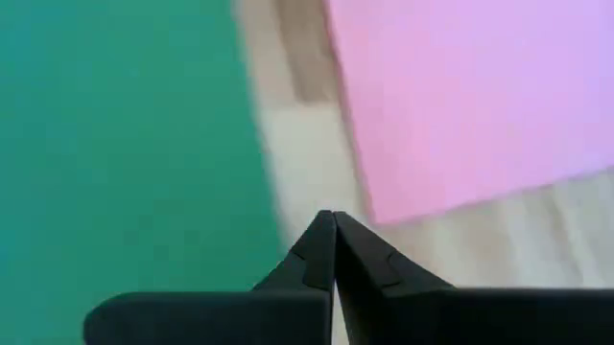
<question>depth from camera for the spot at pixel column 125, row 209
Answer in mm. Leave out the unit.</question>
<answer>125</answer>
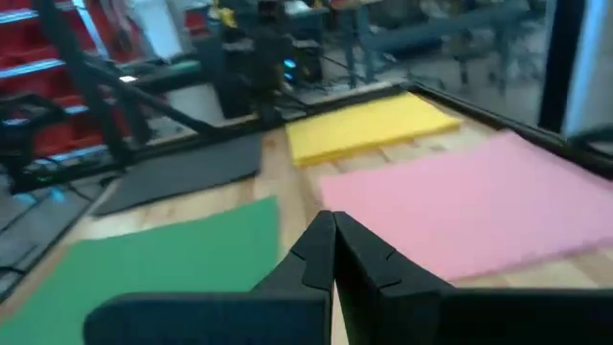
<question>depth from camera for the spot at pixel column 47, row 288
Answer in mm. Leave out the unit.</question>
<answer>367</answer>
